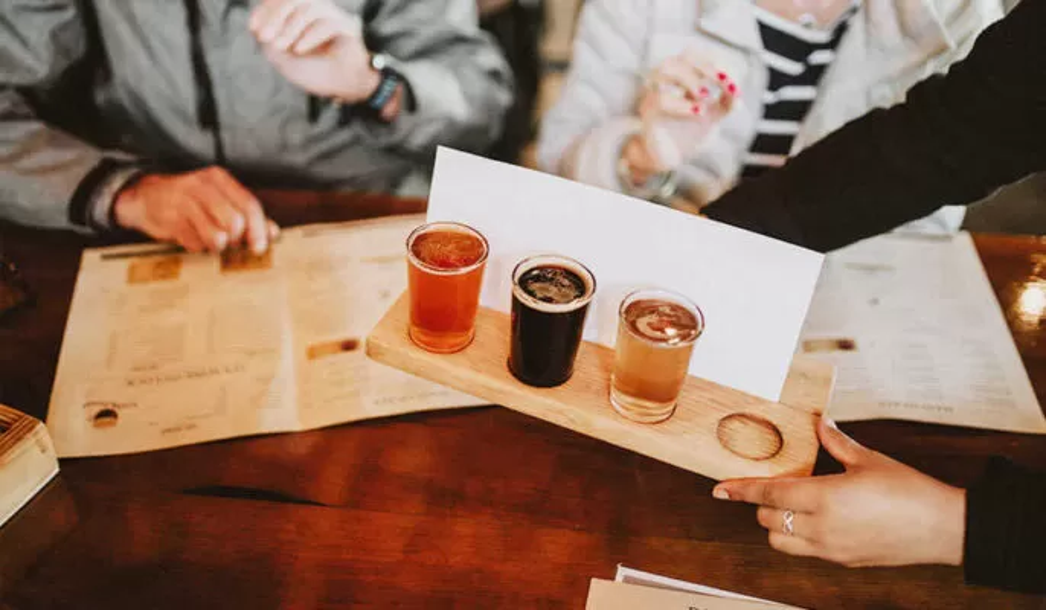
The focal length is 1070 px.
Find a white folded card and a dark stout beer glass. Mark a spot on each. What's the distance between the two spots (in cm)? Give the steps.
White folded card: at (639, 258), depth ≈ 77.5 cm
Dark stout beer glass: at (548, 317), depth ≈ 73.4 cm
Difference in the image plane ≈ 7.9 cm
Depth difference = 77.5 − 73.4 = 4.1 cm
Distance = √(difference in the image plane² + depth difference²) = √(7.9² + 4.1²) = 8.9 cm
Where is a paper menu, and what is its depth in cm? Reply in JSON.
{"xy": [234, 342], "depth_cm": 90.5}
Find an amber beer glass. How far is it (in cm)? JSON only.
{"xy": [653, 353], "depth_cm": 73.3}
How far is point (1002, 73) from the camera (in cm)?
87.9
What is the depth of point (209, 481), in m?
0.797
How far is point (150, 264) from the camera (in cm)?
99.1
